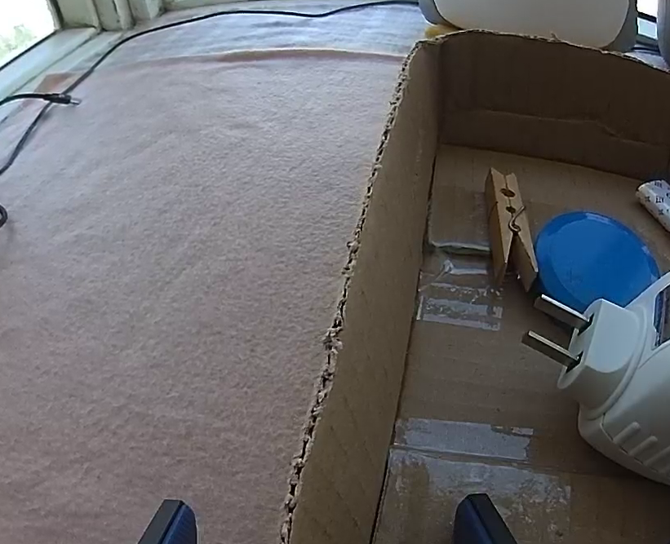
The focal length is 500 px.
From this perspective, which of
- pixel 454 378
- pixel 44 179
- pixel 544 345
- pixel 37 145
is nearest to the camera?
pixel 544 345

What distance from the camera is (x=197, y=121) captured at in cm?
28.9

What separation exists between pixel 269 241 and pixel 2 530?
0.149m

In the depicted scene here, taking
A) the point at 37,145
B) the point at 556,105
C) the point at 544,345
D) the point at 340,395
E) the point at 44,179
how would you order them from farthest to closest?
the point at 37,145 → the point at 44,179 → the point at 556,105 → the point at 544,345 → the point at 340,395

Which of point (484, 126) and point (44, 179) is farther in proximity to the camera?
point (44, 179)

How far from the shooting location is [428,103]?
0.664ft

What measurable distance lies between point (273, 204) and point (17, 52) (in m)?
0.421

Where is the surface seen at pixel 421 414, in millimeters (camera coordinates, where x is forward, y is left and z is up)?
(140, -25, -41)

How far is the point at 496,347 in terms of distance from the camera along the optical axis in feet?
0.506

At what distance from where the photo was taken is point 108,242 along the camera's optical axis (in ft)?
0.707

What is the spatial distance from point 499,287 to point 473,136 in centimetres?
9.5

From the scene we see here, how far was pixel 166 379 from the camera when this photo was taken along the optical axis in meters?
0.160

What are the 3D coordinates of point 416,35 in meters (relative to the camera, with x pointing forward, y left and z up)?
(0.382, -0.066, 0.199)

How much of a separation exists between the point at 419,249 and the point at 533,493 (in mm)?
92

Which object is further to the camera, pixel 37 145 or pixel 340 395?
pixel 37 145

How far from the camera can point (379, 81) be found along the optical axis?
1.010ft

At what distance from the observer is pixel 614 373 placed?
0.360ft

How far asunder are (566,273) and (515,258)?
0.019m

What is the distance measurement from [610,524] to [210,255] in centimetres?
17.3

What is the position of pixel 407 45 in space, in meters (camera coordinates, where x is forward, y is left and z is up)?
(0.362, -0.056, 0.179)

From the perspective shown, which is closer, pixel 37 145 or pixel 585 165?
pixel 585 165

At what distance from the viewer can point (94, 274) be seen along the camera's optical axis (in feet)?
0.662

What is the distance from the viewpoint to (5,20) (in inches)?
15.53
